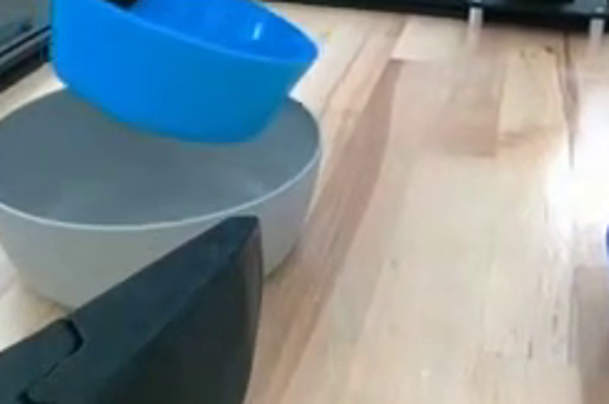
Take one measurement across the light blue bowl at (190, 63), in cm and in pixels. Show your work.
Real size ≈ 9.9 cm
Edge pixels: (50, 19), (290, 86)
Size in the image = sqrt((290 - 50)^2 + (86 - 19)^2) = 249 px
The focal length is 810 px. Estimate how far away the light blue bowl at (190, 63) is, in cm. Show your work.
Depth = focal length * real size / size in the image = 810 * 9.9 / 249 = 32.2 cm
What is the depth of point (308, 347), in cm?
33.9
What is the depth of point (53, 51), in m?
0.329
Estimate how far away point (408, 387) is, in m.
0.320
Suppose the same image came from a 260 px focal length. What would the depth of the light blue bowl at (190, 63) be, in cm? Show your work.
Depth = focal length * real size / size in the image = 260 * 9.9 / 249 = 10.3 cm
